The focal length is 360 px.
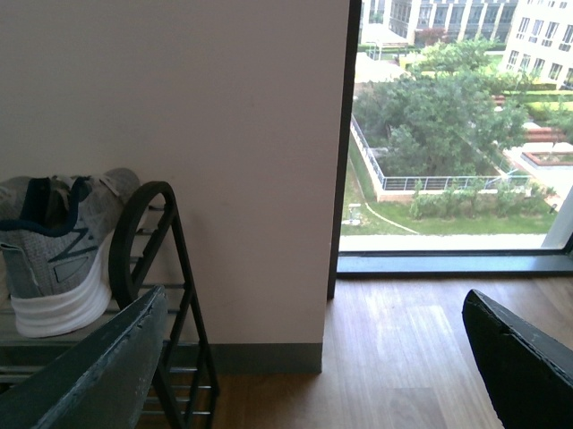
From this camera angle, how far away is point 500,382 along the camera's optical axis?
0.081 m

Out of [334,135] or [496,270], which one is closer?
[334,135]

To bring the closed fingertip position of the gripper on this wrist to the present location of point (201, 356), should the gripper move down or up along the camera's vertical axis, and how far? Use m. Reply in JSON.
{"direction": "down", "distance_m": 0.256}

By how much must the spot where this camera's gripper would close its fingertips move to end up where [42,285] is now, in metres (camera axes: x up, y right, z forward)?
(-0.040, -0.235, 0.228)

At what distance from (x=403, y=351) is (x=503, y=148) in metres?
0.631

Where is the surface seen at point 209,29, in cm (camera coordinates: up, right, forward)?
(23.6, -9.7, 44.2)

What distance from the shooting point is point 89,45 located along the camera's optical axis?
447 mm

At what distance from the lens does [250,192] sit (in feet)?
1.861

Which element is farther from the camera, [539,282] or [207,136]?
[539,282]

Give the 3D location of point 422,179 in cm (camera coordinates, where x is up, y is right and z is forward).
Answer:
(11.7, 39.8, 104.8)

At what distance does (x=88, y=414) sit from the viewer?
0.217ft

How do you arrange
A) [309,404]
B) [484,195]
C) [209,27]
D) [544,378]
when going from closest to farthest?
[544,378], [209,27], [309,404], [484,195]

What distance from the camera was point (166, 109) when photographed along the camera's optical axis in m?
0.491

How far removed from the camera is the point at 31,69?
45.8 cm

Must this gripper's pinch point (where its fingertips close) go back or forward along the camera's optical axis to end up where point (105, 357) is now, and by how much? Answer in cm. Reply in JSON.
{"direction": "back", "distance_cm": 3.0}

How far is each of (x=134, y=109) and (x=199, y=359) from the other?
0.496 meters

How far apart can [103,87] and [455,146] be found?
875 millimetres

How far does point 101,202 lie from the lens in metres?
0.409

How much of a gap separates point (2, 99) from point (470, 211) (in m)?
1.174

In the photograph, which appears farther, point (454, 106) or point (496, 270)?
point (496, 270)

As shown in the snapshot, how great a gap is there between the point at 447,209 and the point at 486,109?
0.325m

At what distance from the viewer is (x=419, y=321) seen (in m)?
0.999

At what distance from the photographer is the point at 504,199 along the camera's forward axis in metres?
1.113

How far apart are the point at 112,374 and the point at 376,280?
3.704ft

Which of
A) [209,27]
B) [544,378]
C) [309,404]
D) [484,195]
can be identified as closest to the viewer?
[544,378]

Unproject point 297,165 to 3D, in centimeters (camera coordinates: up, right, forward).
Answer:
(8.2, 1.6, 54.8)

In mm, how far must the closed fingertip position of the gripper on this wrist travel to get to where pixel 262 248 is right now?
529
